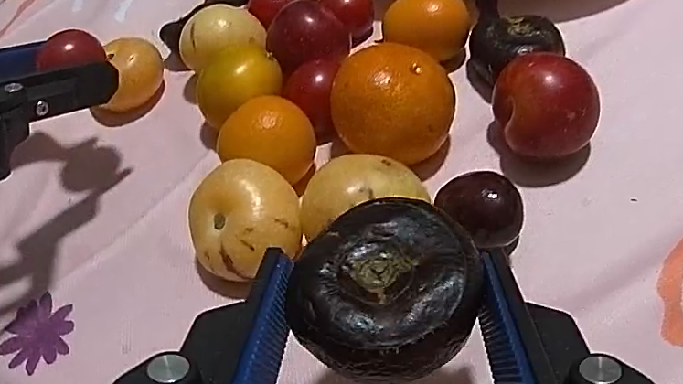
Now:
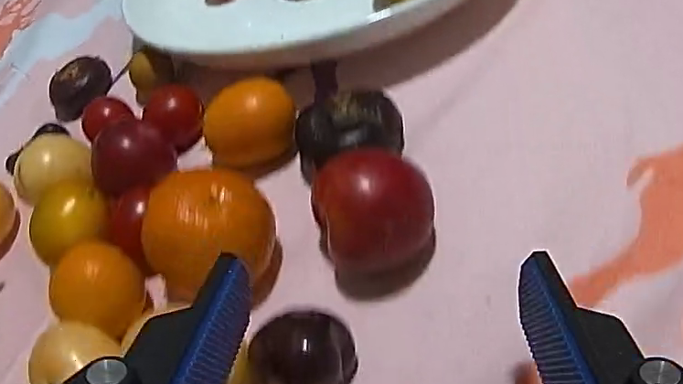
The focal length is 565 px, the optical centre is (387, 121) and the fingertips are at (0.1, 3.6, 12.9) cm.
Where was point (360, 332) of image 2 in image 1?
[527, 203]
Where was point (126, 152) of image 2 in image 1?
[309, 28]
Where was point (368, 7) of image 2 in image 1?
out of view
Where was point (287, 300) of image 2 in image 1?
[466, 168]
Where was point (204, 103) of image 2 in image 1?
[380, 4]
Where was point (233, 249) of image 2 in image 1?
[426, 115]
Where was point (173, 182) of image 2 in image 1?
[373, 51]
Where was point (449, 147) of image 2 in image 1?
[601, 76]
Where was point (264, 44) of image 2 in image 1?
out of view
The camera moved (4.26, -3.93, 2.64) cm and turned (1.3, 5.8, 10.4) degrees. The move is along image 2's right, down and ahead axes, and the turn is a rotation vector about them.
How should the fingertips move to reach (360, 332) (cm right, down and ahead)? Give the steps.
In image 1: (527, 203)
Lens distortion: small
With the camera's turn undone = (527, 203) rotated by (-1.3, -5.8, -10.4) degrees = (482, 193)
Shift in y = 193 - 332 = -139 px
Pixels from centre = 193 - 121 = 72 px
Depth = (focal length * move down - pixels from centre * move ahead) / shift = (565 * (-3.93) - 72 * 2.64) / (-139) = (-2220.45 - 190.08) / (-139) = -2410.53 / (-139) = 17.3 cm
Right of the camera: about -0.9 cm
Down from the camera: about 6.8 cm
Offset = (right, down, depth) - fingertips = (-0.9, 6.8, 17.3) - (0.1, 3.6, 12.9) = (-1.0, 3.2, 4.4) cm
Would closing now pinch that exact spot? no
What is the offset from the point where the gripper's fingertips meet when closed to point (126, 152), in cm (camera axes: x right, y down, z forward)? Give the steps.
In image 1: (309, 28)
Lens distortion: too large to triangulate
Depth: about 21.6 cm
Right of the camera: about -10.8 cm
Down from the camera: about 1.3 cm
Offset = (right, down, depth) - fingertips = (-10.8, 1.3, 21.6) - (0.1, 3.6, 12.9) = (-10.9, -2.3, 8.7) cm
Would closing now pinch that exact spot? no
